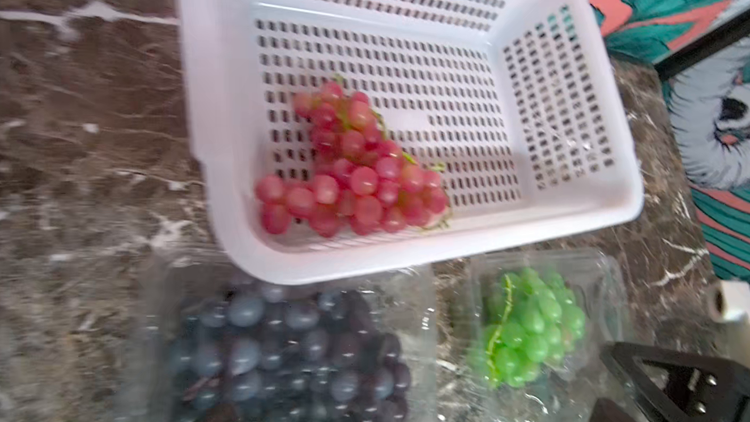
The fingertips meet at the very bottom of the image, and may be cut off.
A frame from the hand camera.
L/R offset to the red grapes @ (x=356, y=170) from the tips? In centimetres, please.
Left 3.7cm.
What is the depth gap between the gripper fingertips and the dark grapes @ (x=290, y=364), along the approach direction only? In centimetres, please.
8.1cm.
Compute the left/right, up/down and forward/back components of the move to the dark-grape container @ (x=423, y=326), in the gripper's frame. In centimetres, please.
Right 1.2cm; down 13.4cm; forward 17.6cm.
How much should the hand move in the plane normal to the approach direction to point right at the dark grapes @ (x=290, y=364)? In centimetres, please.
Left 6.7cm; down 7.1cm.
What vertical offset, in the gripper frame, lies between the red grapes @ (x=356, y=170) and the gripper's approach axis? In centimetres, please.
Up 0.3cm.
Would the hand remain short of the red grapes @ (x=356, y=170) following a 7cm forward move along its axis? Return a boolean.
True
